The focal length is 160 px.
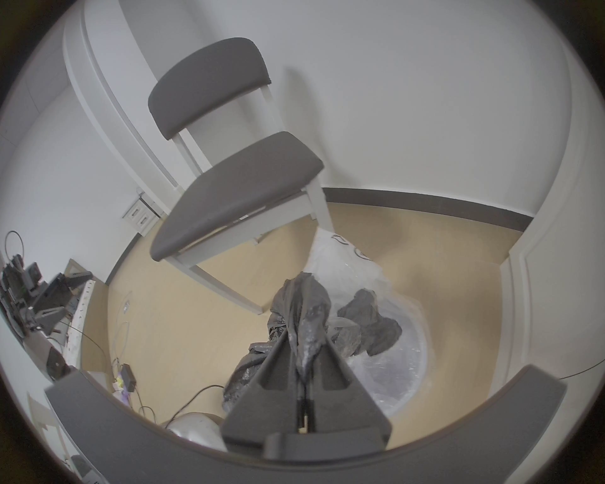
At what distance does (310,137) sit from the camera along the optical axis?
0.60 m

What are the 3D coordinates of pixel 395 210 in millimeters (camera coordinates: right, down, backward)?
(419, -144, -663)

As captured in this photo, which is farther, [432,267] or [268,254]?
[268,254]

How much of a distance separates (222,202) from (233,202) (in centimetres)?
3.0

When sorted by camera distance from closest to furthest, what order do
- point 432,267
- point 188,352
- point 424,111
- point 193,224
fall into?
1. point 193,224
2. point 424,111
3. point 432,267
4. point 188,352

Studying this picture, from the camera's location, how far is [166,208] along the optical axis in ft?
3.34

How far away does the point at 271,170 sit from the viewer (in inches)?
10.30

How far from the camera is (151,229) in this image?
6.435 feet

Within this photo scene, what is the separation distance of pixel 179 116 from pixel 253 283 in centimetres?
67.9

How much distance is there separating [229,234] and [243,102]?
2.190 feet

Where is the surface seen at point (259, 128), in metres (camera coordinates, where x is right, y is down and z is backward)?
(-0.194, -0.524, -0.647)

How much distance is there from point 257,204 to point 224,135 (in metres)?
0.57

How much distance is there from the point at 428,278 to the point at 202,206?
662mm

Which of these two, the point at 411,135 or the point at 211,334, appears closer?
the point at 411,135

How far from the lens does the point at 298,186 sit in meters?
0.23

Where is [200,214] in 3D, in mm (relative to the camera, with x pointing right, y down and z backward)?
(-181, -51, -260)

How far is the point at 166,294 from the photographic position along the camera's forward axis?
856 mm

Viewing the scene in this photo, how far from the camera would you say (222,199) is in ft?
0.85

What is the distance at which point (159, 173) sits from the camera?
0.85 m

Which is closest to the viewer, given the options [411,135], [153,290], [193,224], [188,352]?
[193,224]

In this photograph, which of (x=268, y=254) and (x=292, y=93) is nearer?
(x=292, y=93)

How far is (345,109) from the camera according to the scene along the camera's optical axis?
1.467 ft

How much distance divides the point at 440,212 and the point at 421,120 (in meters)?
0.39
